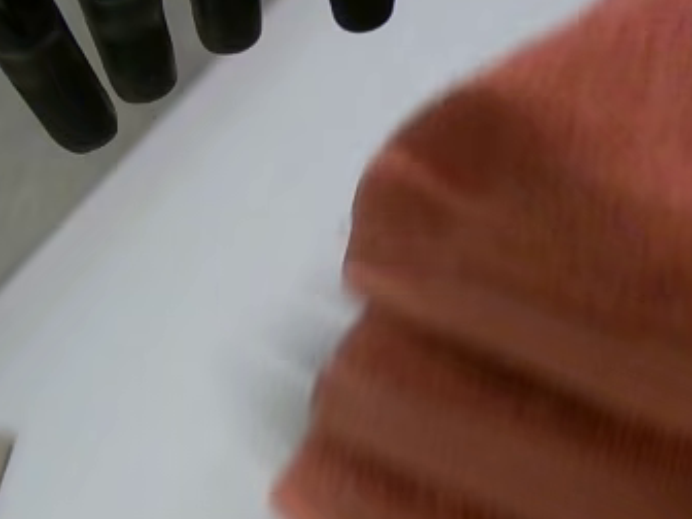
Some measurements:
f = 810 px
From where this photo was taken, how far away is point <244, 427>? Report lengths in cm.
It's roughly 24.1 cm from the lens.
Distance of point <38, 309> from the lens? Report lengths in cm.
I'd say 49.4 cm.
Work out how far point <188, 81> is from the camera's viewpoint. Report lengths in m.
It's roughly 0.661 m from the lens.
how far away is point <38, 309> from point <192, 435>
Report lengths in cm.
About 27.5 cm.
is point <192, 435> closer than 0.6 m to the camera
Yes
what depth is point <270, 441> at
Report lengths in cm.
Roughly 22.7 cm from the viewpoint.
